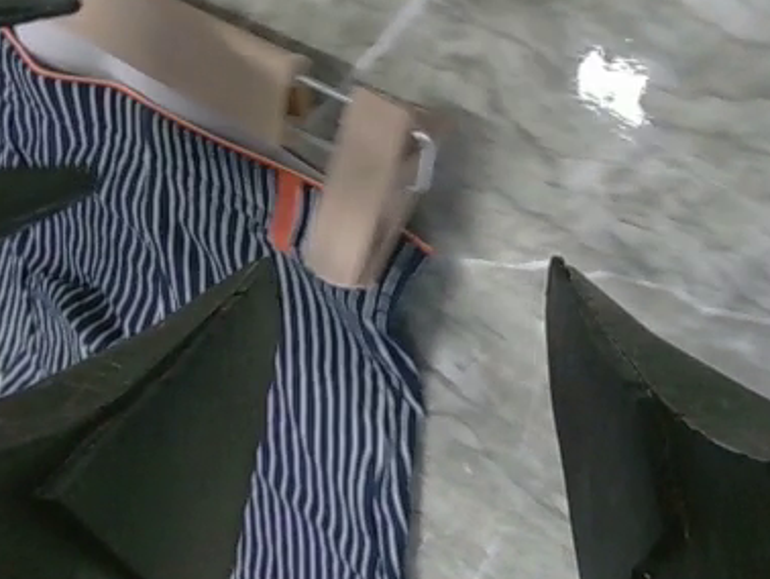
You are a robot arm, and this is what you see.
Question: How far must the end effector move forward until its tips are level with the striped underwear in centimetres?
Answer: 10.9

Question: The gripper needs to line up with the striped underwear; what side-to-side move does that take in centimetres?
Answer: 9.4 to the left

